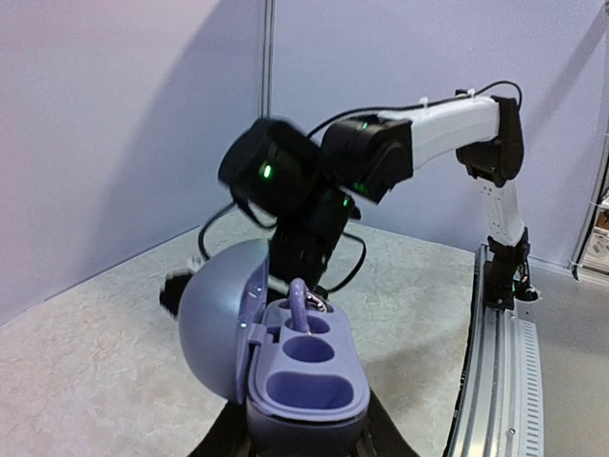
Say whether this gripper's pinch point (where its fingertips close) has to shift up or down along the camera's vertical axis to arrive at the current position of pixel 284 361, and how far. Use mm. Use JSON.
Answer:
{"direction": "up", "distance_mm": 21}

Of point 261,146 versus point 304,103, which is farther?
point 304,103

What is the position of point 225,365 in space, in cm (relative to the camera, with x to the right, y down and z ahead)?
(-1.7, 3.1, 6.6)

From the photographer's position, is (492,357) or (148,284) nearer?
(492,357)

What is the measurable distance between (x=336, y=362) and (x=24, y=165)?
64.1 centimetres

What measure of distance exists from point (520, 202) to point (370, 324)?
0.556 meters

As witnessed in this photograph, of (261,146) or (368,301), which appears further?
(368,301)

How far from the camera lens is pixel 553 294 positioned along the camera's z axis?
586mm

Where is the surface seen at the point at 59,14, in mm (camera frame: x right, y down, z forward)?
(-449, -389, 395)

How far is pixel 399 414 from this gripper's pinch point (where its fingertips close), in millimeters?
345

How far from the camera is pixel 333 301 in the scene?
0.582m

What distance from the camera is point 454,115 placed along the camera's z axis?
1.039ft

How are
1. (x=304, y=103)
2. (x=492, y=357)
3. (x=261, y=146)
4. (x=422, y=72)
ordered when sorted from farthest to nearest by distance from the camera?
(x=304, y=103) > (x=422, y=72) > (x=492, y=357) > (x=261, y=146)

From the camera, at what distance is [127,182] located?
65.3cm

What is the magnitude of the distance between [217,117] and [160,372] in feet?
2.262

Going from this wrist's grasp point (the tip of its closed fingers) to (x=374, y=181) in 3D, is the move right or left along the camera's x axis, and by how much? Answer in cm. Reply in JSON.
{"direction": "right", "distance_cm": 6.1}

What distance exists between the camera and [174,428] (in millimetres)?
315

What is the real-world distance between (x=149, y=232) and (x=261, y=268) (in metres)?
0.749

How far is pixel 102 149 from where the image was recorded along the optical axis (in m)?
0.576

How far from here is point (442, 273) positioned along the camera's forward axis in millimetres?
679

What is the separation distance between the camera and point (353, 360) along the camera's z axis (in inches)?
2.90

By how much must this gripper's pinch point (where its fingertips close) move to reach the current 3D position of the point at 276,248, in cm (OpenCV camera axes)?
(-2.2, -3.2, 18.2)

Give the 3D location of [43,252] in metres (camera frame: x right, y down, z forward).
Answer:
(-0.509, 0.056, 0.497)

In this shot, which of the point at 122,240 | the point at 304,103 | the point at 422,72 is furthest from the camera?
the point at 304,103

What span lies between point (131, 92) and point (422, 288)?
29.43 inches

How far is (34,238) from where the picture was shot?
0.476 m

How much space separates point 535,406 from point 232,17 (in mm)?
1103
